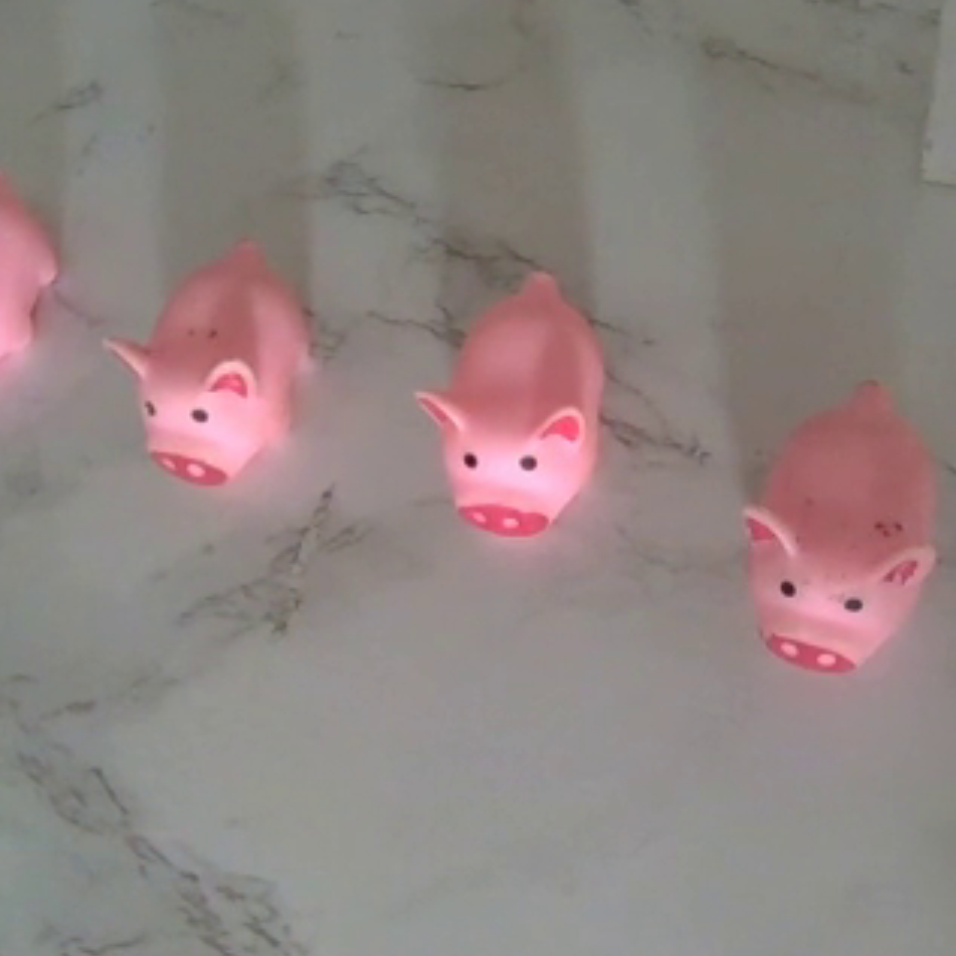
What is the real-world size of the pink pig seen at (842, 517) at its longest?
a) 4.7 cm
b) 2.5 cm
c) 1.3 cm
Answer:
a
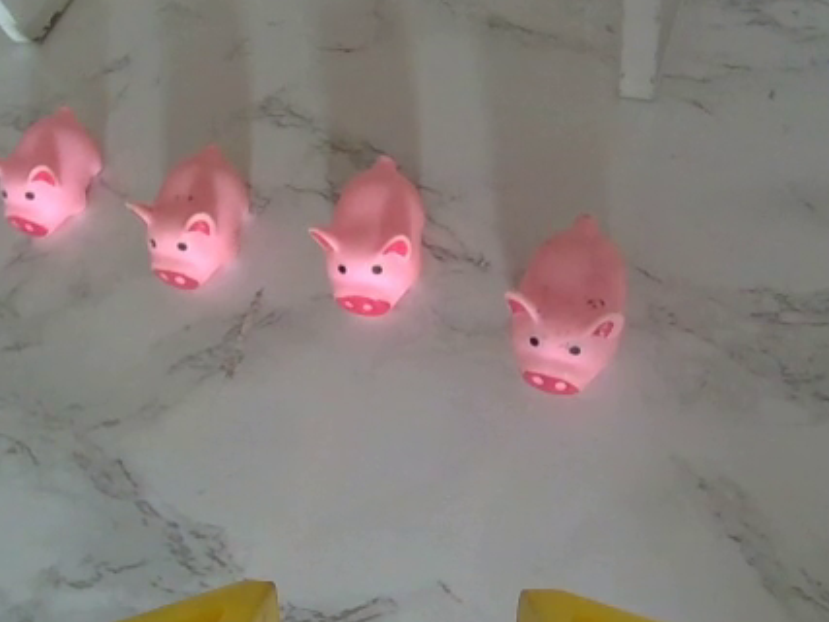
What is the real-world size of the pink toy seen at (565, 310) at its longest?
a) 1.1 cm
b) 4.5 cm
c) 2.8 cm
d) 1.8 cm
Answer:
b
